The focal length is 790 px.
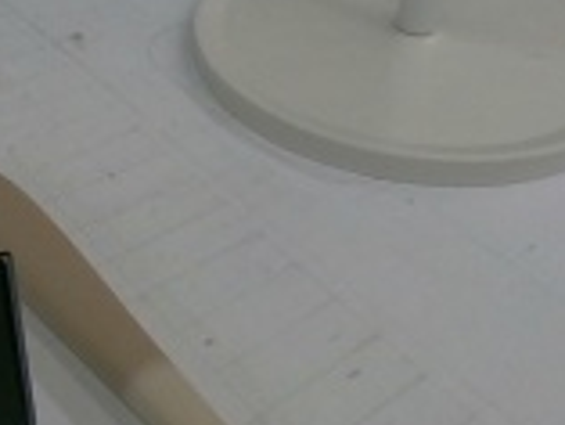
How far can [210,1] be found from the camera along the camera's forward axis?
378 mm

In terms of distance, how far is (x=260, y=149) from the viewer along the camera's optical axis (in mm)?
309

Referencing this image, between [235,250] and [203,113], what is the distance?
0.083m

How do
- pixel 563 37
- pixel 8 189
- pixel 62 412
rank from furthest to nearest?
pixel 563 37 > pixel 8 189 > pixel 62 412

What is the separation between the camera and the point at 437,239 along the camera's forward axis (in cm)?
27.3

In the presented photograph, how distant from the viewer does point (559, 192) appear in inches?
11.66

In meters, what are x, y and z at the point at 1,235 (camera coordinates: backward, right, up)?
(-0.244, -0.086, -0.007)

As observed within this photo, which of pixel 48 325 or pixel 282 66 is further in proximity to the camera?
pixel 282 66

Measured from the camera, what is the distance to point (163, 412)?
20.4 cm

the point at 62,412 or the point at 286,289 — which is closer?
the point at 62,412

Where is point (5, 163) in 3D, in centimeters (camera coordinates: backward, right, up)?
(-29.6, -10.3, 1.8)

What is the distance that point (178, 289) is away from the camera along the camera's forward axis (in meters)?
0.250

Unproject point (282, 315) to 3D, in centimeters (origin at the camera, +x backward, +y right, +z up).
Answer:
(-24.4, 0.0, -3.2)

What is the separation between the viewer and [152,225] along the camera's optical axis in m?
0.274

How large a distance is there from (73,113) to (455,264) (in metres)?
0.165

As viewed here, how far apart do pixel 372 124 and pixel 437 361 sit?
0.109 metres

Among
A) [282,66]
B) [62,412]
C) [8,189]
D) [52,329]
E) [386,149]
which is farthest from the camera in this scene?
[282,66]

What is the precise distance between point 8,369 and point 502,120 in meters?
0.261

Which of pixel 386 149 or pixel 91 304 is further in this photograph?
pixel 386 149

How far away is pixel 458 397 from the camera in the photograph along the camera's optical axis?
0.728 ft

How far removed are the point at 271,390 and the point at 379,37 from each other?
195 mm

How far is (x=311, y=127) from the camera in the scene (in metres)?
0.304

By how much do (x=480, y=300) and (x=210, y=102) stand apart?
14.5 cm
